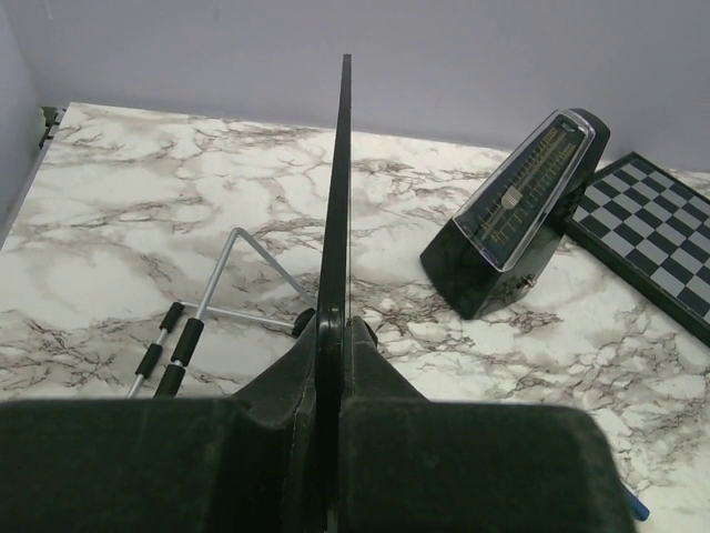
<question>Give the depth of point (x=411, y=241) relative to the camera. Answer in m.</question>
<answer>0.507</answer>
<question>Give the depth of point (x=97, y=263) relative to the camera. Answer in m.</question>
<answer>0.393</answer>
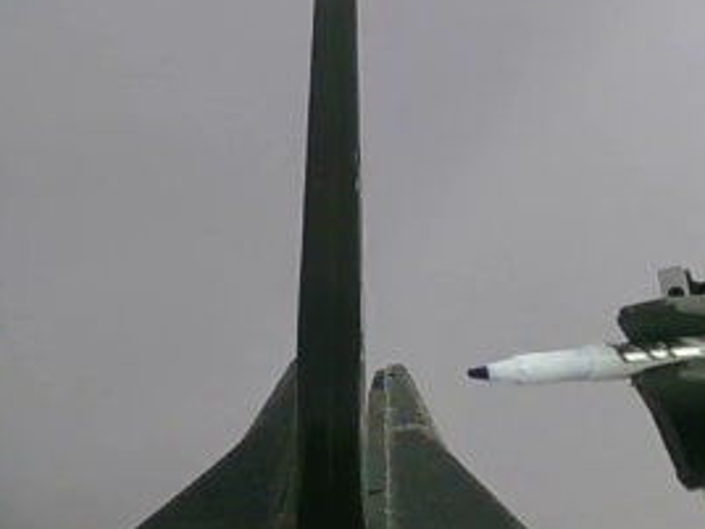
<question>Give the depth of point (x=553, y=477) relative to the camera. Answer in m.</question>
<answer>0.740</answer>
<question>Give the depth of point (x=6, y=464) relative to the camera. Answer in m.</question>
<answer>0.732</answer>
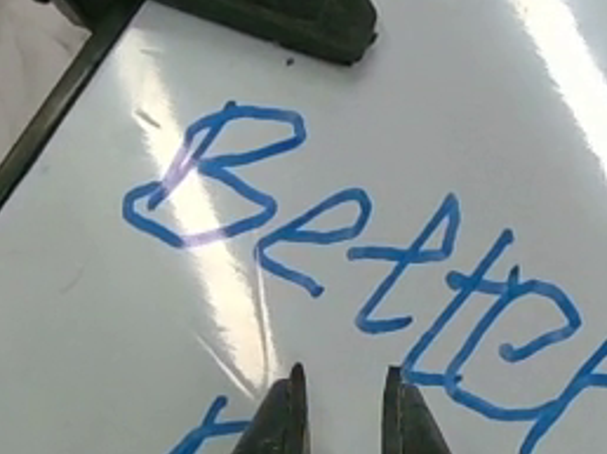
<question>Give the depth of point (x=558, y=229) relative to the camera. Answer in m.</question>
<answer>0.195</answer>
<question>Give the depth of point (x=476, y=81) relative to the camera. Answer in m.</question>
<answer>0.204</answer>
